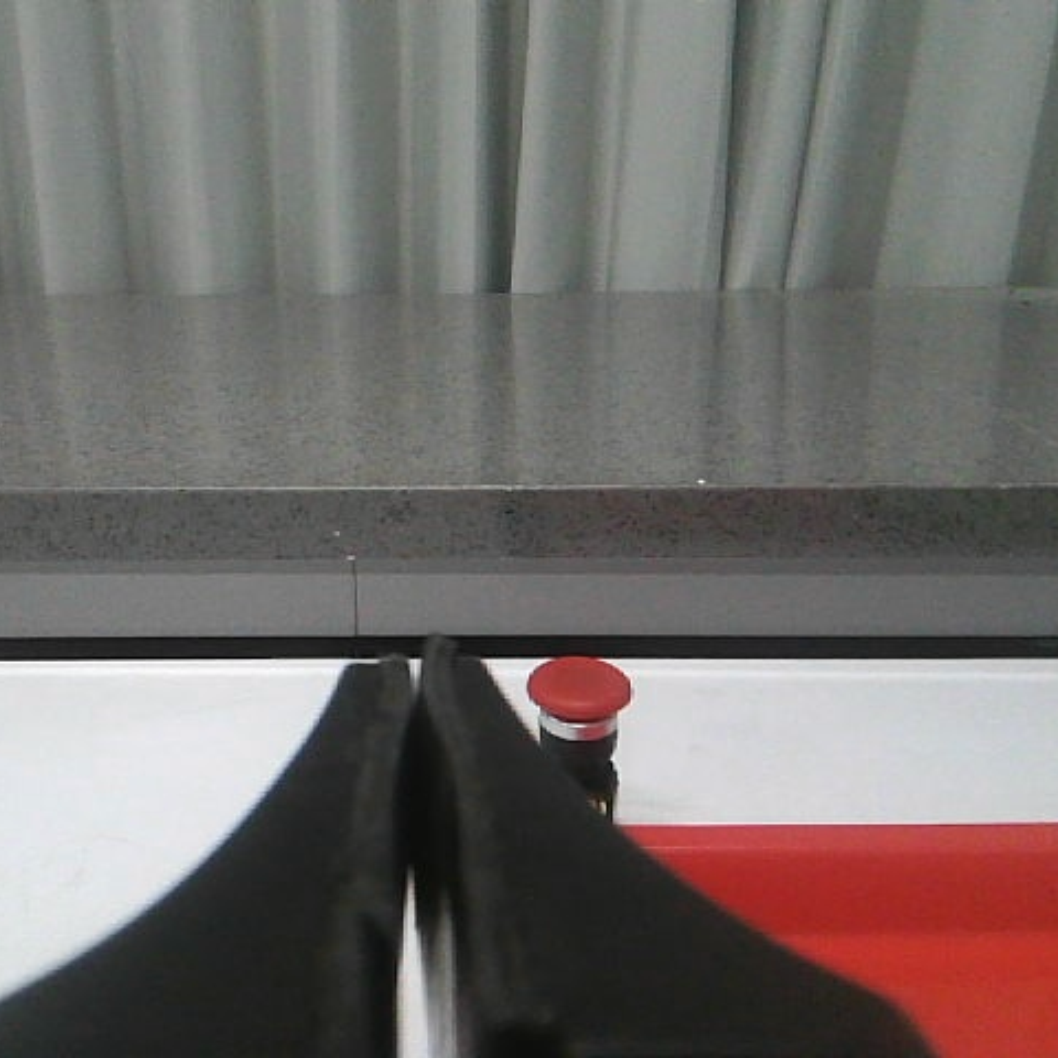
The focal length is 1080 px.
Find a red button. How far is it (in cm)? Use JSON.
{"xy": [574, 688], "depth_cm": 39.5}
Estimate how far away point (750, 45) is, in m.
1.08
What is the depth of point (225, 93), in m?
1.10
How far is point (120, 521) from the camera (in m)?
0.56
